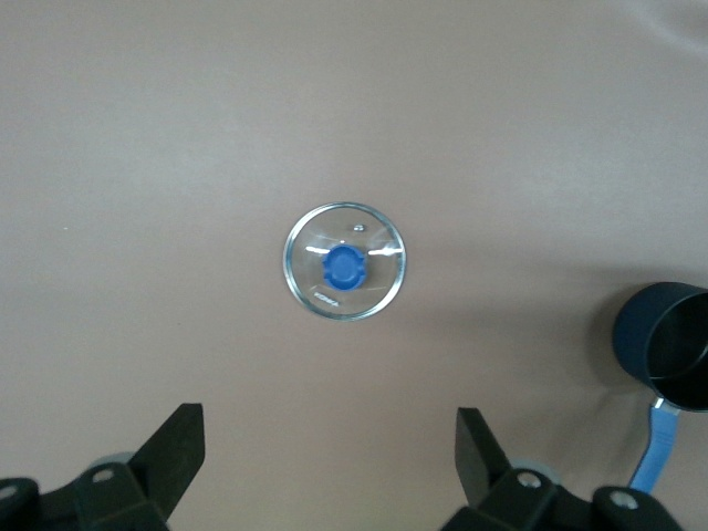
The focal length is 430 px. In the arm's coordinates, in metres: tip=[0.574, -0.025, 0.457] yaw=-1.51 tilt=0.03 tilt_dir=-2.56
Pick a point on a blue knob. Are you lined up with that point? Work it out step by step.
Blue knob: at (345, 262)
Spot straight below the gripper: (345, 281)
Offset right in the image ≈ 0.002 m
Offset up in the image ≈ 0.025 m
Image right, in the arm's axes = (cos(yaw), sin(yaw)) = (cos(-1.51), sin(-1.51)) = (0.061, -0.998)
Image up, in the arm's axes = (-sin(yaw), cos(yaw)) = (0.998, 0.061)
Move = offset right * image right + offset up * image up = 0.002 * (0.061, -0.998) + 0.025 * (0.998, 0.061) = (0.025, 0.000) m
New position = tip + move = (0.574, -0.025) + (0.025, 0.000) = (0.599, -0.025) m
Distance to move = sqrt(0.025^2 + 0.000^2) = 0.025 m
Lined up (within 0.02 m)? 0.025 >= 0.02, so no
